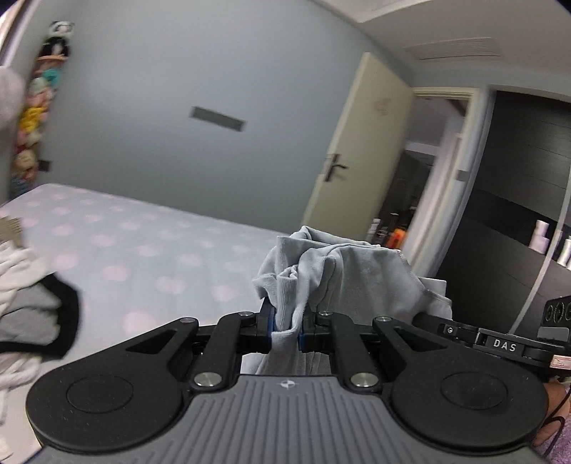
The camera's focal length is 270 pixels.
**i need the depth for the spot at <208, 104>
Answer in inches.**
68.2

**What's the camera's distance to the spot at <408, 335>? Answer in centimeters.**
8.1

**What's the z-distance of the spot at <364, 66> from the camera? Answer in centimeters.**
194.8

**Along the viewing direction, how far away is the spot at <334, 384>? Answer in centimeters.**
5.9

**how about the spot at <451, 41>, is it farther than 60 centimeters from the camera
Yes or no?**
yes

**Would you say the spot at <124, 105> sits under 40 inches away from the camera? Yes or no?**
no

